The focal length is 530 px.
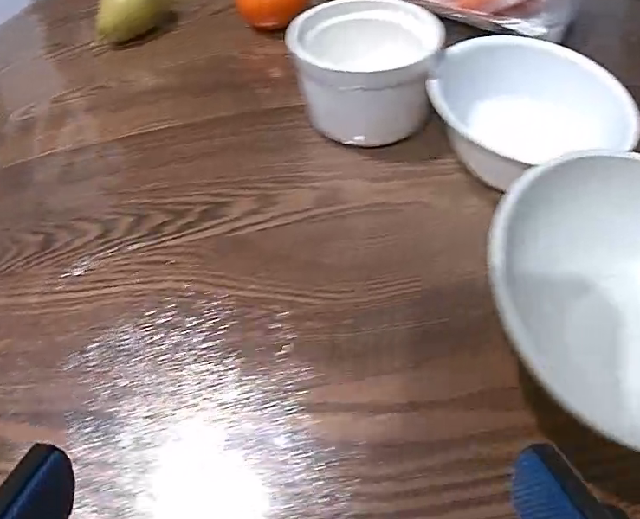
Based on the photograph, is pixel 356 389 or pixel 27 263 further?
pixel 27 263

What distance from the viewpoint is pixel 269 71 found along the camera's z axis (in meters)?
0.366

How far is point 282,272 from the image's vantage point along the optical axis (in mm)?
261

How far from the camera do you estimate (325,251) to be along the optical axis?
266mm

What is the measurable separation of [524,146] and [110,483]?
0.941 ft

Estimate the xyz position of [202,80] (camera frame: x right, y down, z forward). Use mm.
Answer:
(-85, -132, 368)

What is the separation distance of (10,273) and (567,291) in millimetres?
303

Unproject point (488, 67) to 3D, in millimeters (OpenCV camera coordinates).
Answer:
(102, -117, 296)

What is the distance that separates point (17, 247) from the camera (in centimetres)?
29.1

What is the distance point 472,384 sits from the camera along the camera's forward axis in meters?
0.218

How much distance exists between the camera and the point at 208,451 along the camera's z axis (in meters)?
0.210

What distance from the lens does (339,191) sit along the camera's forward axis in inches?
11.42

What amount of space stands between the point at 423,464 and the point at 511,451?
3.8 centimetres

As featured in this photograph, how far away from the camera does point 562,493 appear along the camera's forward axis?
0.087 m

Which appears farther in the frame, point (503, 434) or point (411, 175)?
point (411, 175)

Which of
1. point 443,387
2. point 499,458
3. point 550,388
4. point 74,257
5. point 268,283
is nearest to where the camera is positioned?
point 550,388

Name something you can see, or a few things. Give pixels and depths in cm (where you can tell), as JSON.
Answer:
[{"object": "pear", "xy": [129, 6], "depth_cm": 38.7}, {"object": "straight-sided pot", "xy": [367, 67]}, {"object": "round wooden table", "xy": [211, 218], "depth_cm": 28.7}, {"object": "medium bowl", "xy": [536, 105], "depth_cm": 30.3}, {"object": "large bowl", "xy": [636, 304], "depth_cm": 22.4}]

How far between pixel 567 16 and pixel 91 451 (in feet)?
1.374
